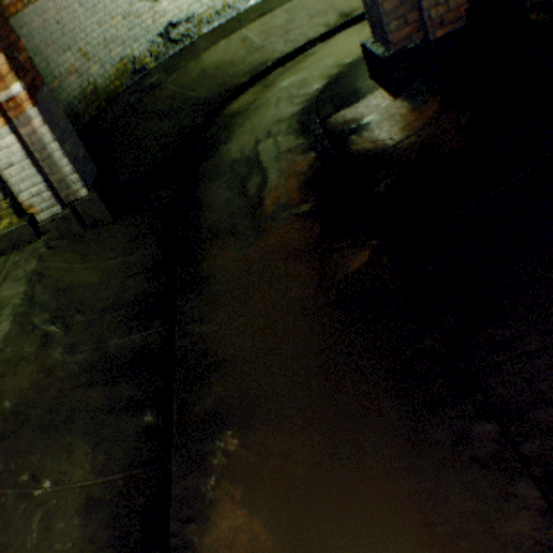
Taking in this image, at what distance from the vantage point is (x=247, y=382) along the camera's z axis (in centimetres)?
359

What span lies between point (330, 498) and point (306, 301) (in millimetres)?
1510

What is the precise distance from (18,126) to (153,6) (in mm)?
4477

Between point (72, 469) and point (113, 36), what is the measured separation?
7.10m

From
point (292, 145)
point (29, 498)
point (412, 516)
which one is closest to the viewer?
point (412, 516)

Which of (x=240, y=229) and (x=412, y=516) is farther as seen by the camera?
(x=240, y=229)

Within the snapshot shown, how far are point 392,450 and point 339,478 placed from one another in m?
0.29

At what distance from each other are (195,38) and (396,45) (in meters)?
4.91

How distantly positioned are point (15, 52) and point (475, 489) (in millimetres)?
5203

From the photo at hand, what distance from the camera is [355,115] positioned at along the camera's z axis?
5.83 meters

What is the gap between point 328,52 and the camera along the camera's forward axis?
27.1ft

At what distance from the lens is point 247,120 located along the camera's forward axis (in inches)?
290

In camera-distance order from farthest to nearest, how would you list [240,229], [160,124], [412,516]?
[160,124] → [240,229] → [412,516]

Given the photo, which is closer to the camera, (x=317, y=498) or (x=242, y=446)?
(x=317, y=498)

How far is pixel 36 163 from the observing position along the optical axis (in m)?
5.41

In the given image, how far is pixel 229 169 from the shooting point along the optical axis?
20.8ft

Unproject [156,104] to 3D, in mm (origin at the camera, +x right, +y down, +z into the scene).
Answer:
(-1859, -2626, 8512)

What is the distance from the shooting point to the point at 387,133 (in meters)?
5.23

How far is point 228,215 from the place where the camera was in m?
5.48

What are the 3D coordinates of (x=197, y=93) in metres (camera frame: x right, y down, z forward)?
(-1.24, -2.79, 8.63)

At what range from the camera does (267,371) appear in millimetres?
3610

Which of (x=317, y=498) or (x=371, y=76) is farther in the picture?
(x=371, y=76)

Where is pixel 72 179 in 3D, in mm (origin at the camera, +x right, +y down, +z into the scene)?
(-2129, -1011, 5644)
